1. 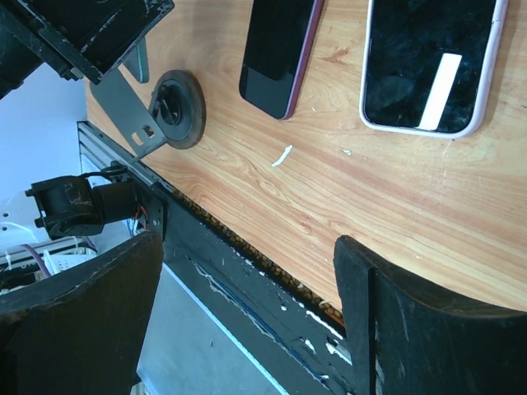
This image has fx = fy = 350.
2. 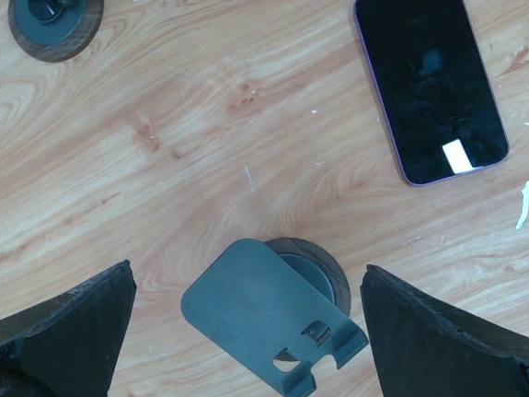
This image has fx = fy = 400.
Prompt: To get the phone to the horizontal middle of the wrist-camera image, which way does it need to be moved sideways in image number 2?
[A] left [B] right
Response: [A] left

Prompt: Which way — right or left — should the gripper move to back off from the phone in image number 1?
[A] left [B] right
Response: [A] left

